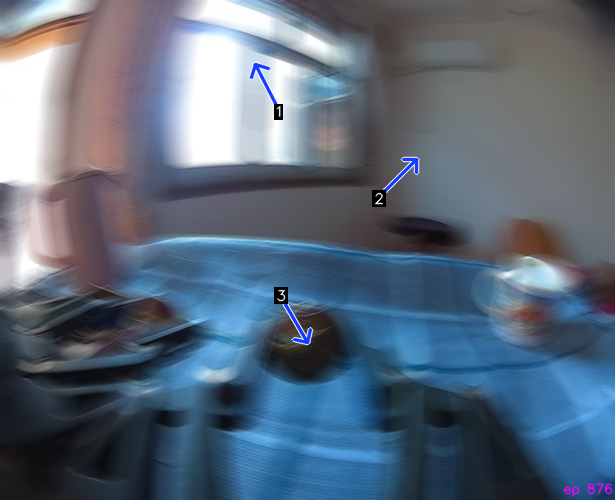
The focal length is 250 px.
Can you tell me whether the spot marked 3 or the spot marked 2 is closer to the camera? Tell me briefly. The spot marked 3, it seems.
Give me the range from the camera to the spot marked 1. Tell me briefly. Somewhere near 1.27m.
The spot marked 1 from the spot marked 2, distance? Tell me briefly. About 1.68m, straight-line.
